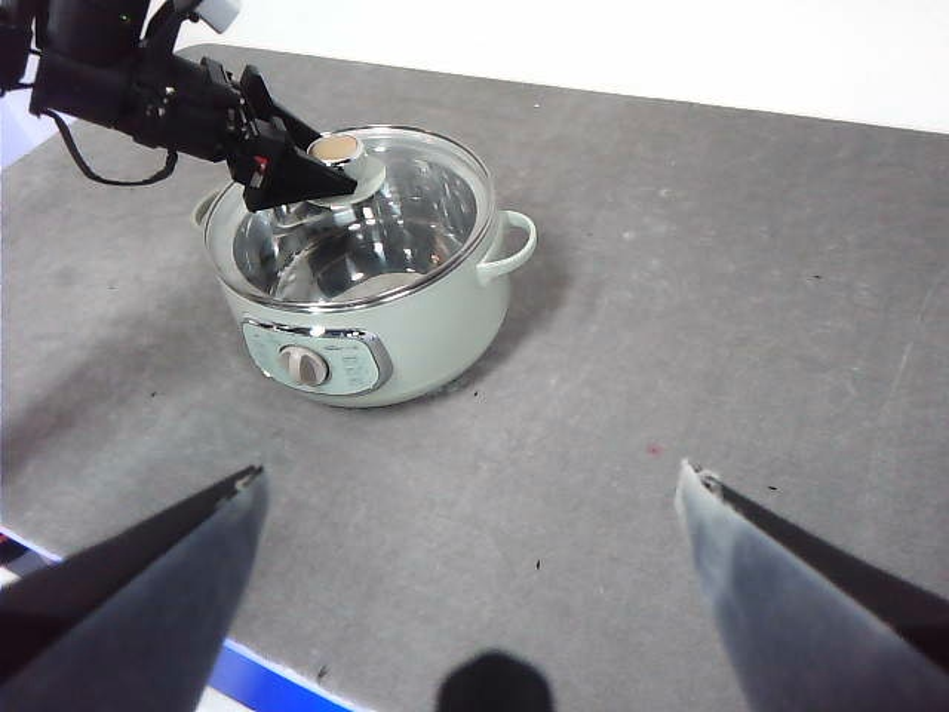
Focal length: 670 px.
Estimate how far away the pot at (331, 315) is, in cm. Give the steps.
Real size ≈ 22.0 cm
Edges: (241, 329), (496, 209)
Size in the image = √((496 - 241)² + (329 - 209)²) = 282 px
Distance from the camera = focal length × real size / size in the image = 670 × 22.0 / 282 = 52.3 cm
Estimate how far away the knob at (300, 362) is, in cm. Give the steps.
Real size ≈ 3.9 cm
Edges: (285, 346), (321, 383)
Size in the image = √((321 - 285)² + (383 - 346)²) = 52 px
Distance from the camera = focal length × real size / size in the image = 670 × 3.9 / 52 = 50.2 cm
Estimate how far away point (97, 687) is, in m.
0.079
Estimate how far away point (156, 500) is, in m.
0.541
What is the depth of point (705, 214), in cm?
70.2
